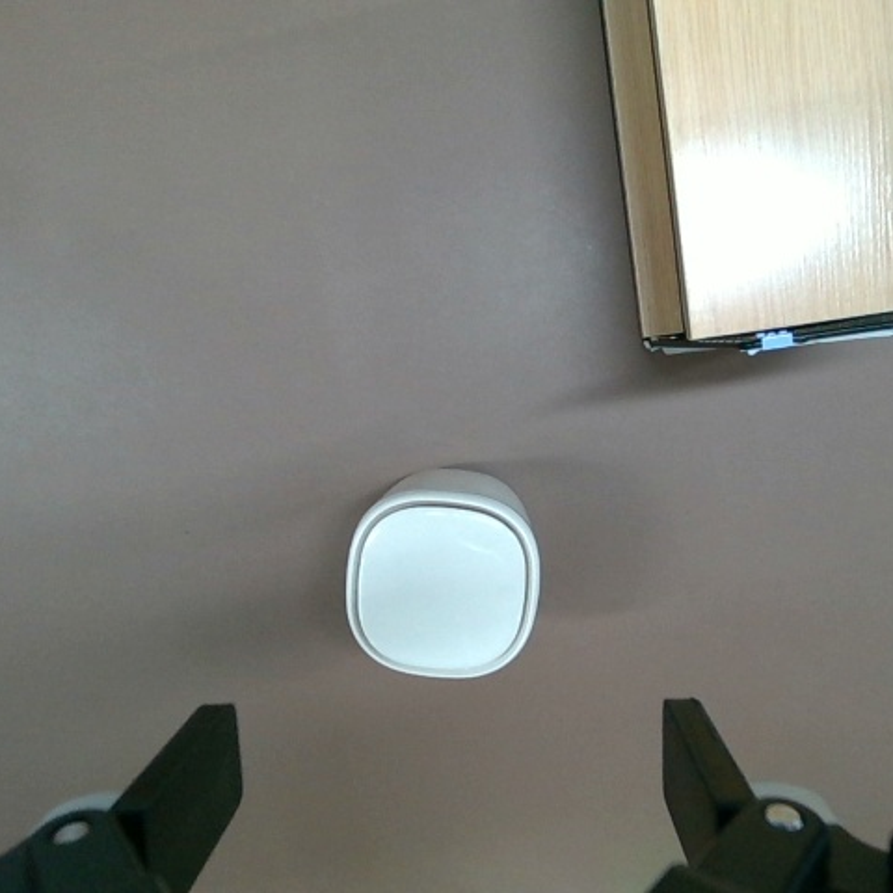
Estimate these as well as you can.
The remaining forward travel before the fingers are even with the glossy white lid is 0.337 m.
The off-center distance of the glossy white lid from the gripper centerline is 0.034 m to the left.
